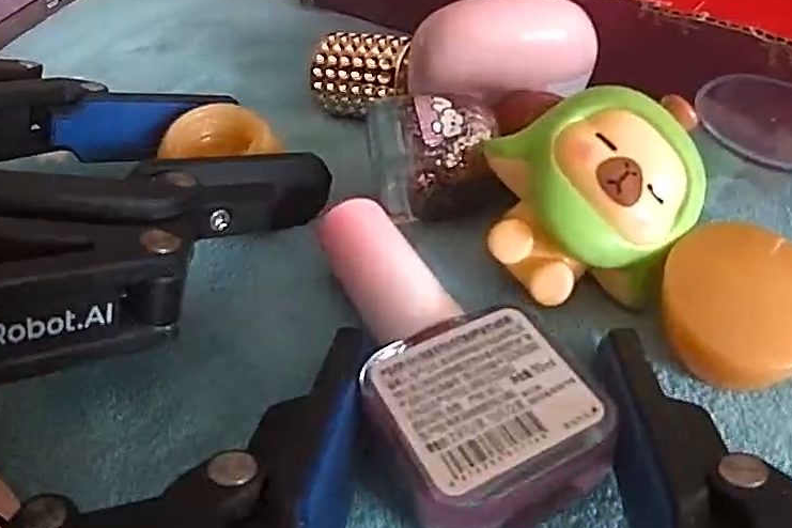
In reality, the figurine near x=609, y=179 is 1.5 inches wide.
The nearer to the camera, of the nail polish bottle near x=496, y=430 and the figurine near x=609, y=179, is the nail polish bottle.
